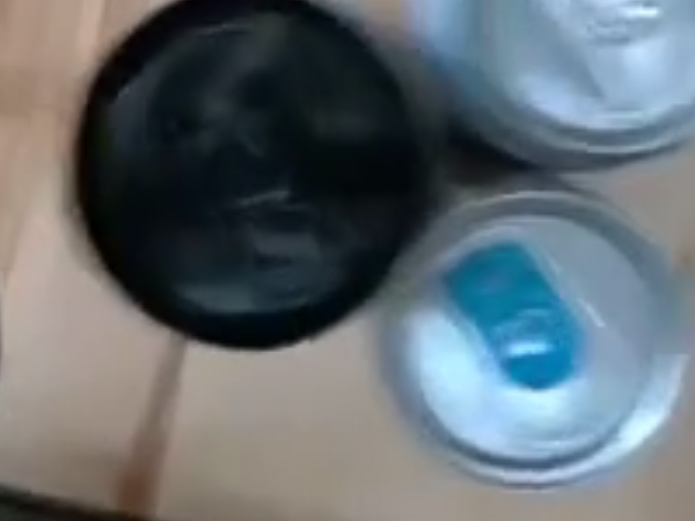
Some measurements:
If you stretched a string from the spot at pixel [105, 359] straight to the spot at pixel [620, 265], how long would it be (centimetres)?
18cm

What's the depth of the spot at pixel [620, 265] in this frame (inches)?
8in

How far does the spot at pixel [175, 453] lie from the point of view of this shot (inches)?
13in

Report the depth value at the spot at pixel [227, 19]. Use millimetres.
162mm

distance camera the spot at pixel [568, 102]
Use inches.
8in

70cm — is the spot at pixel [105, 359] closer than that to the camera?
Yes

